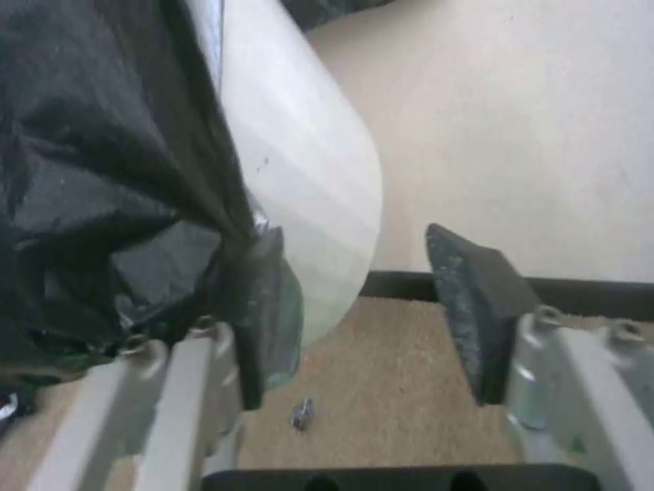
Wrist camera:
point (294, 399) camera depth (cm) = 61
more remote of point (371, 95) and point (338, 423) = point (338, 423)
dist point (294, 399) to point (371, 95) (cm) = 42
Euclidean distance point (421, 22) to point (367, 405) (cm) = 44
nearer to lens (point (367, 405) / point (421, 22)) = point (421, 22)
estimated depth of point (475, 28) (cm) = 37
